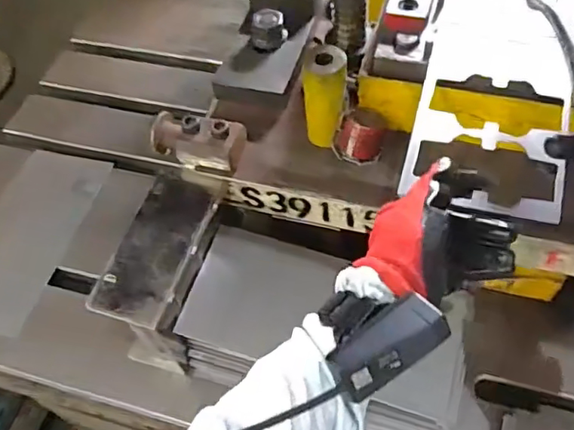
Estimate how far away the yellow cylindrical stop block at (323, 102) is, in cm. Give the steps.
Edge pixels: (323, 44), (323, 148)
Physical size ≈ 9.9 cm
Size in pixels = 148 - 44 = 104 px
Focal length ≈ 560 px
Depth = focal length × physical size / size in pixels = 560 × 9.9 / 104 = 53.3 cm
